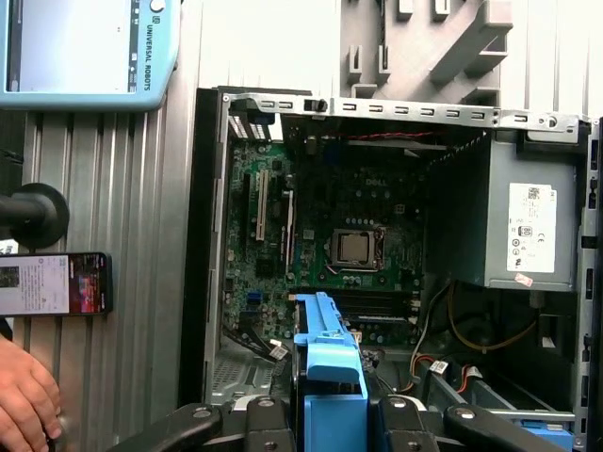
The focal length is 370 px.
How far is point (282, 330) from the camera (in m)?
0.459
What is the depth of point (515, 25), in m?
0.489
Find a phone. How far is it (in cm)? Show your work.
Pixel: (70, 282)
Edges: (55, 255), (56, 315)
Size in the image = sqrt((56 - 55)^2 + (315 - 255)^2) = 60 px
True size ≈ 7.5 cm
Depth = focal length * true size / size in the image = 370 * 7.5 / 60 = 46.2 cm
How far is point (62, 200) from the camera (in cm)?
47.3
